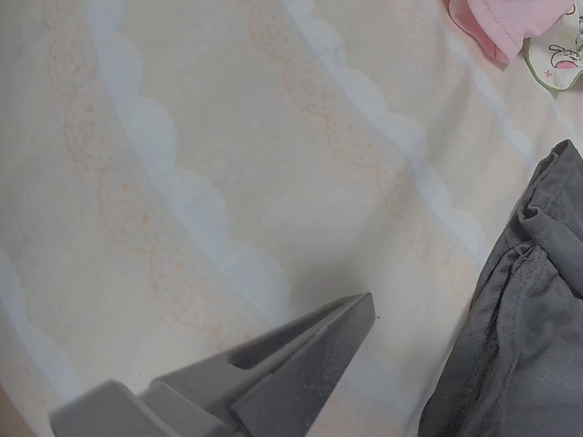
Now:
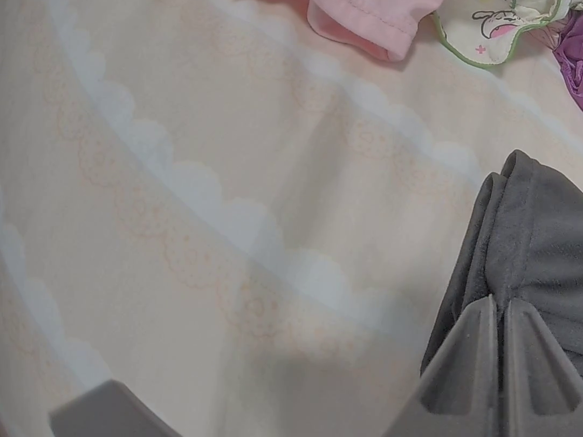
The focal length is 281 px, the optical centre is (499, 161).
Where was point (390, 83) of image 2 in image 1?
[495, 77]
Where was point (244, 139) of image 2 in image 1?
[402, 74]
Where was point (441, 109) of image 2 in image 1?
[519, 108]
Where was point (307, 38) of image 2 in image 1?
[446, 18]
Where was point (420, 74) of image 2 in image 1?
[511, 78]
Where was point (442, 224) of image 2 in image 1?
[508, 185]
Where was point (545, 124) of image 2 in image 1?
[576, 145]
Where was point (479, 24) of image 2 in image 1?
[551, 54]
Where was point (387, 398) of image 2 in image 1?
[454, 290]
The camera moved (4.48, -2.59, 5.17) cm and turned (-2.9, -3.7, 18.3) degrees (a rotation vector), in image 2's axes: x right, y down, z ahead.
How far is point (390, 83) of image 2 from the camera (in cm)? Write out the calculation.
Same point in image 1: (495, 77)
Lens distortion: too large to triangulate
Estimated depth: about 13.8 cm
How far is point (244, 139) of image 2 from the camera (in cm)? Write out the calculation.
Same point in image 1: (402, 74)
Lens distortion: too large to triangulate
Estimated depth: about 8.4 cm
